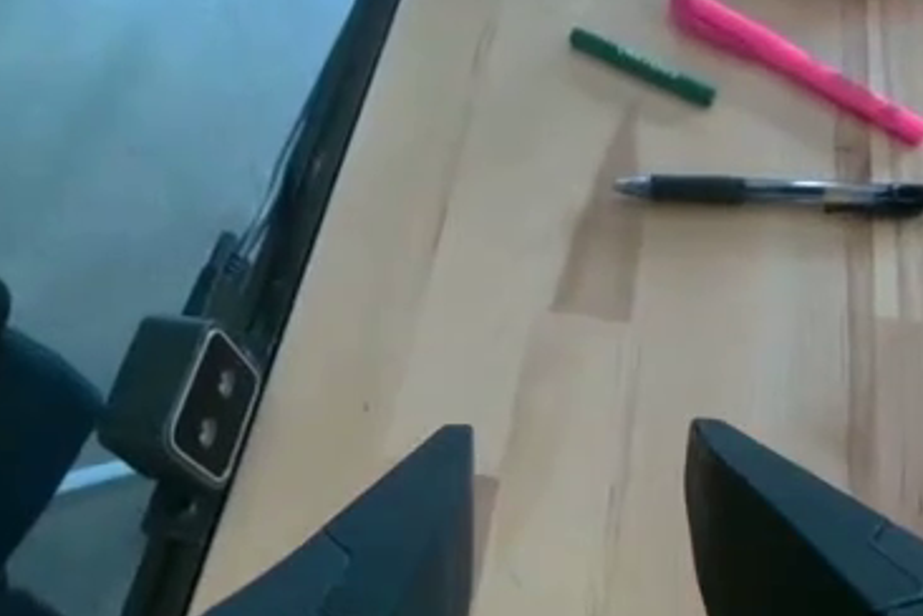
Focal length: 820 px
[request] Teleop check — nudging the hand 40 cm forward, would it still be short of the pink marker at pixel (699, 13)?
[reply] No.
[request] Estimate the vertical offset, in the gripper frame, from the end-effector axis to the pink marker at pixel (699, 13).
[reply] Up 5.6 cm.
[request] The short green pencil at pixel (588, 44) sits on which side of the fingers, left or right?
[reply] Right.
[request] Distance of the short green pencil at pixel (588, 44) from the lens?
[reply] 37.9 cm.
[request] L/R offset to the pink marker at pixel (699, 13) from the tips?
[reply] Right 8.3 cm.
